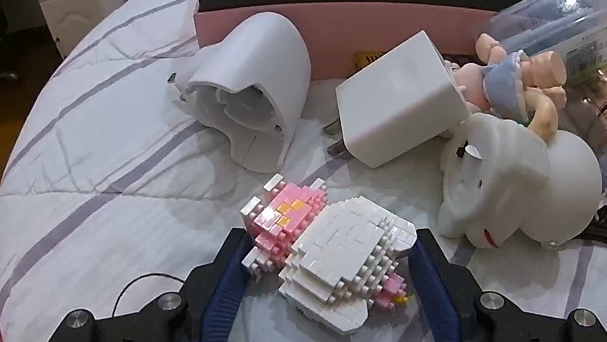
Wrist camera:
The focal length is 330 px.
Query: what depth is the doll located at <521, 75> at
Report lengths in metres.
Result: 0.115 metres
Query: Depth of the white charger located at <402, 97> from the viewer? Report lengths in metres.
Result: 0.125 metres
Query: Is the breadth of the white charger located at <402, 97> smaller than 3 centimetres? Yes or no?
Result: no
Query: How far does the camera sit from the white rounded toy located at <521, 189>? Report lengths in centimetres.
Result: 9.5 centimetres
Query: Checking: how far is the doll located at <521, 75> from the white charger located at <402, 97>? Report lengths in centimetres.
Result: 5.1 centimetres
